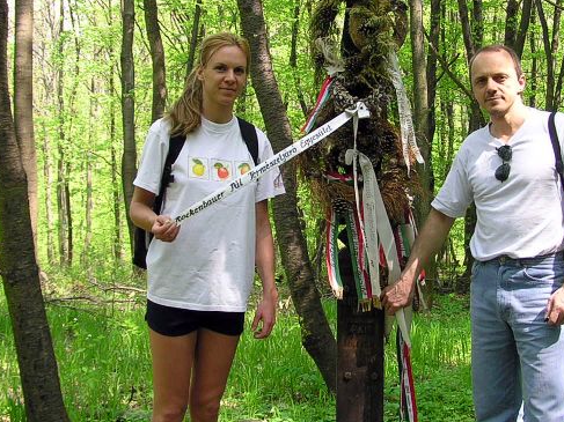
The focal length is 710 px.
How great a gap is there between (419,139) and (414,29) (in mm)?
1422

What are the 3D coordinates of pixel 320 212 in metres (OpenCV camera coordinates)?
(0.19, 0.01, 3.46)

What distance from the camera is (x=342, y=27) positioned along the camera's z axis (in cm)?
346

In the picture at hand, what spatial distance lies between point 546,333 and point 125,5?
40.8ft

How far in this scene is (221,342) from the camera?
10.4 ft

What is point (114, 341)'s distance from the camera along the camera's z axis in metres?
6.97

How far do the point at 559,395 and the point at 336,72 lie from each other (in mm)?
1766

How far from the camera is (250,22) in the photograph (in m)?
5.02

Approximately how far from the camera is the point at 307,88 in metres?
14.0

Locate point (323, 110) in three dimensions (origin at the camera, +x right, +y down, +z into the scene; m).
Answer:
(0.20, -0.48, 3.39)

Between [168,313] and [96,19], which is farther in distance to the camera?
[96,19]

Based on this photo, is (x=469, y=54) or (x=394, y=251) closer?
(x=394, y=251)

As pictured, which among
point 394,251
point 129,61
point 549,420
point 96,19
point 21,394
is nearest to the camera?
point 549,420

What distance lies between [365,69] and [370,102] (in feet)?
0.52

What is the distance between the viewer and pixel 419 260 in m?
3.25

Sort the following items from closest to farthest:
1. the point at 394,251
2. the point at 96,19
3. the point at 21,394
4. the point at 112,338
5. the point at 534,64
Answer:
the point at 394,251, the point at 21,394, the point at 112,338, the point at 534,64, the point at 96,19

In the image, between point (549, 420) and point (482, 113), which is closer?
point (549, 420)

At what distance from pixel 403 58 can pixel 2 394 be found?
11.9m

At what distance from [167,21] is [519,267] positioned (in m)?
21.2

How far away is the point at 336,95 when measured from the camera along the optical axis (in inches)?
132

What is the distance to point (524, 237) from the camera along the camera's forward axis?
9.20 feet

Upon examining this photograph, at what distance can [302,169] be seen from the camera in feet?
11.2

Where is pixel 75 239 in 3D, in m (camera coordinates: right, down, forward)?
(-10.63, 1.50, 37.62)
